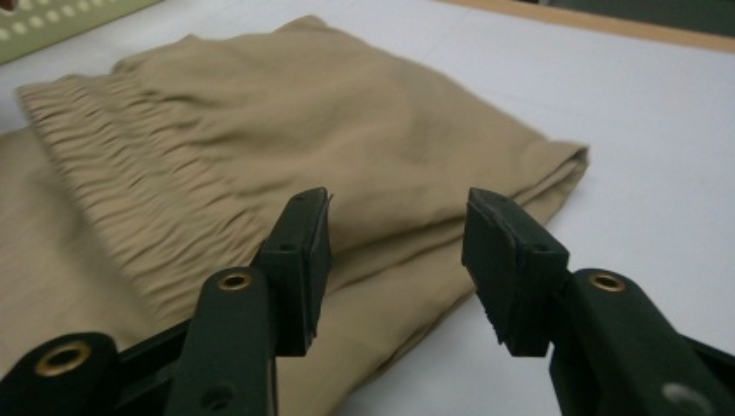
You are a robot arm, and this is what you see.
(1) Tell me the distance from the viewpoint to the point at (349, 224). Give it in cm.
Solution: About 17.8 cm from the camera.
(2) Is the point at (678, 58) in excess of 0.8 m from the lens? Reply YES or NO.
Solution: NO.
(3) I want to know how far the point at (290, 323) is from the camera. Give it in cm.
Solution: The camera is 7.4 cm from the point at (290, 323).
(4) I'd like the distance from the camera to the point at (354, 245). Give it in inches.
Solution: 7.0 in, roughly.
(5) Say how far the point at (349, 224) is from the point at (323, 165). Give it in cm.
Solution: Best guess: 4.4 cm.
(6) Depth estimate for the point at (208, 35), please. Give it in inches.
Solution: I'd estimate 14.6 in.
